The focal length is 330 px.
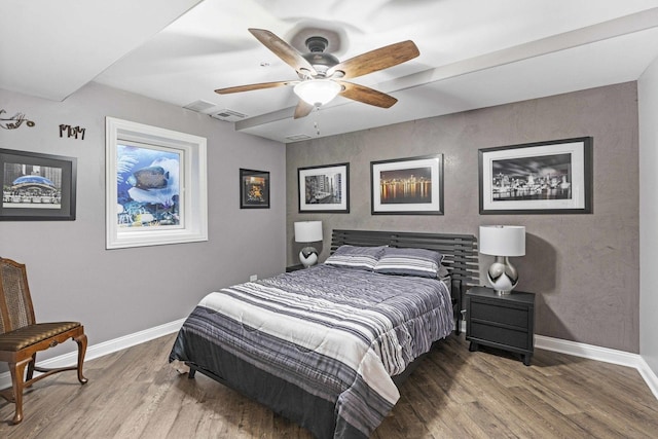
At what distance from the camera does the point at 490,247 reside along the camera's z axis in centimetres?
317

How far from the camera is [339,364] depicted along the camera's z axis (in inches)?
72.4

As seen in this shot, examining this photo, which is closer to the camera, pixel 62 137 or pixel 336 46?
pixel 336 46

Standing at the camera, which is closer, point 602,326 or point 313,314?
point 313,314

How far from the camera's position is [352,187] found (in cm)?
467

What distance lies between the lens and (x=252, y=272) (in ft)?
15.7

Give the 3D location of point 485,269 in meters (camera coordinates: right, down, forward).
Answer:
(1.70, 0.54, 3.60)

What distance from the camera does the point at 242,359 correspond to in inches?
88.4

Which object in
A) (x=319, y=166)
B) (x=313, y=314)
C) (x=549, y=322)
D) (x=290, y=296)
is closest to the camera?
(x=313, y=314)

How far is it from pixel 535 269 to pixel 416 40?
2.49m

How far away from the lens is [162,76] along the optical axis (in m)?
2.97

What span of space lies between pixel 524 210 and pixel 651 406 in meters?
1.78

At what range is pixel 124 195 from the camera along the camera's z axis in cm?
368

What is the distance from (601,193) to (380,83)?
225cm

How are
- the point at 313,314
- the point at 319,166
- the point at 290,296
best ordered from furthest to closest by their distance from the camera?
the point at 319,166, the point at 290,296, the point at 313,314

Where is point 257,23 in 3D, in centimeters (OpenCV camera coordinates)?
(-46, -127, 216)

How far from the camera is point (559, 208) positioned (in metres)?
3.22

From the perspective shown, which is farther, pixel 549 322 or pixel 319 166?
pixel 319 166

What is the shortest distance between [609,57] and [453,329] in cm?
276

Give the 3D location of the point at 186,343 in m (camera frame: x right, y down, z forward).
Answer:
(-1.14, 0.99, 2.66)

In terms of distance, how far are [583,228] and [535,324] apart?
1023mm

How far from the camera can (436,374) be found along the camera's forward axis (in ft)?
9.12

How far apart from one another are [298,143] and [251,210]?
1.30 metres
